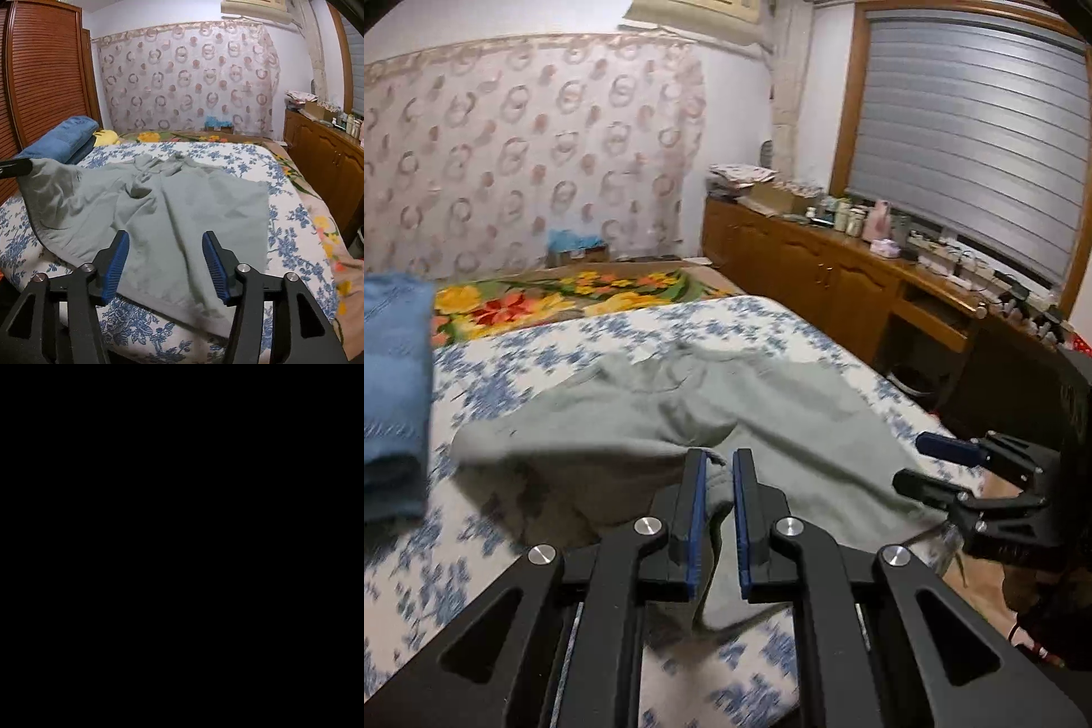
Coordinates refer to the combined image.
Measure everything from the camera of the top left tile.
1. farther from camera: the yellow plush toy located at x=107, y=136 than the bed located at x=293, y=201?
yes
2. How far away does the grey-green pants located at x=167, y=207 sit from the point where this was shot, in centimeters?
26.7 cm
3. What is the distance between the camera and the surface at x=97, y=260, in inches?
3.1 in
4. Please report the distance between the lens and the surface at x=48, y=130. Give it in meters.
0.836 m
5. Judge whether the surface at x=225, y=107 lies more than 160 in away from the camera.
no
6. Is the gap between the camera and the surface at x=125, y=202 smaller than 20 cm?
no
